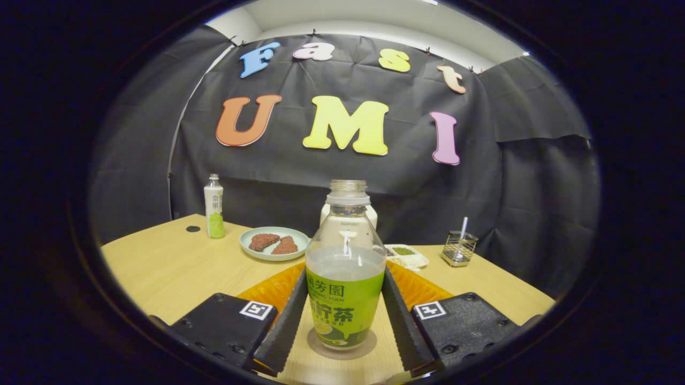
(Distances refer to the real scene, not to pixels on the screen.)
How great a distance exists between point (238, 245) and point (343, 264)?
444 mm

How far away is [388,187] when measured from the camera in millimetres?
666

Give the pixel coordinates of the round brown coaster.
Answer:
(342,354)

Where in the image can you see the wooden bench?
(160,268)

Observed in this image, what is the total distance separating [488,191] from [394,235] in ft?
2.009

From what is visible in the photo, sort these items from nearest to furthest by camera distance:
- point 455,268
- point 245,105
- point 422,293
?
point 422,293 < point 455,268 < point 245,105

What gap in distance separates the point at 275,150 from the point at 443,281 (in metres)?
0.746

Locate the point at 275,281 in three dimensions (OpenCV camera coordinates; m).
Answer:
(-0.053, 0.073, 0.105)

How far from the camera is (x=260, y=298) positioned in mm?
80

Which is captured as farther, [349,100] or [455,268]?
[349,100]

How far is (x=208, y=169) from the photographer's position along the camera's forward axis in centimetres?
56.9

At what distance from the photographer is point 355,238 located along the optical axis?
117mm

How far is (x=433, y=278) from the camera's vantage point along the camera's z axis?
13.43 inches

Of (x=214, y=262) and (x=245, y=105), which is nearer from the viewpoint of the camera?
(x=214, y=262)

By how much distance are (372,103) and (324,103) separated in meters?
0.212

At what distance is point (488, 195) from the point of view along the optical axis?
705mm

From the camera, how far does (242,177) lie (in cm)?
60.0

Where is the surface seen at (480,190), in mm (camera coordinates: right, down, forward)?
(694, -36, 701)

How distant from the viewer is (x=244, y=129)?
1.948ft
